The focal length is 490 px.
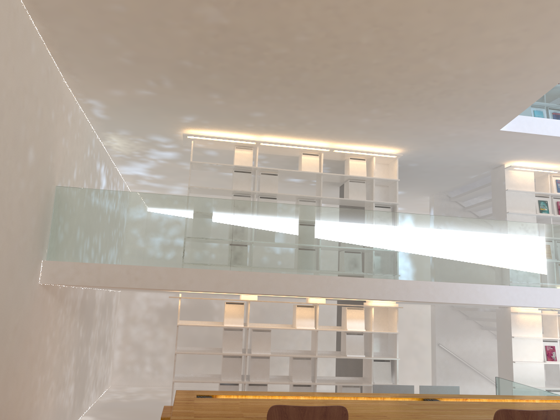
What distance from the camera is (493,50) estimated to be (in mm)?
4309

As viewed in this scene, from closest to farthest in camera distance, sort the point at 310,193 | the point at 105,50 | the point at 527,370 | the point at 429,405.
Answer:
the point at 429,405
the point at 105,50
the point at 527,370
the point at 310,193

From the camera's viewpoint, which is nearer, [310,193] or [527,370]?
[527,370]

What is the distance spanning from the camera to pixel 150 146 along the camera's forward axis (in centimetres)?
714

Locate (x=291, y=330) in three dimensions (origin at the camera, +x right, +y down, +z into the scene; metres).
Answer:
(0.23, 2.54, 10.35)

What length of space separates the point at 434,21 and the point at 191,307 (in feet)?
25.3

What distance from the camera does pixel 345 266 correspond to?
537cm

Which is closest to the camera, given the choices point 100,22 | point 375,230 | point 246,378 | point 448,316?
point 100,22

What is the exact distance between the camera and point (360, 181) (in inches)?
270

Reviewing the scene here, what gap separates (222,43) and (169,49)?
51 cm

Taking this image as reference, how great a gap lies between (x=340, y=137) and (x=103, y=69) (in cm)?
300

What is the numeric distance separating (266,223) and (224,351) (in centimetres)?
189

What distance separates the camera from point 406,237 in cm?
556

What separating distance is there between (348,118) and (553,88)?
9.11ft

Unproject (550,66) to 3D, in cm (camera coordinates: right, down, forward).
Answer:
(249, -132, 452)

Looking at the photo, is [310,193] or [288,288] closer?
[288,288]

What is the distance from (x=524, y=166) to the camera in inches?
286

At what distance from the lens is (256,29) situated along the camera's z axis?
412 cm

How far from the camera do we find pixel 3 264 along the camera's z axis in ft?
12.5

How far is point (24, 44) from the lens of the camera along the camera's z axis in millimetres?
3896

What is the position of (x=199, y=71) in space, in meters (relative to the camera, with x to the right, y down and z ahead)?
(-0.79, -1.35, 4.81)

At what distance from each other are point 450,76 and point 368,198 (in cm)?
251

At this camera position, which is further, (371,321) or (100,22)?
(371,321)
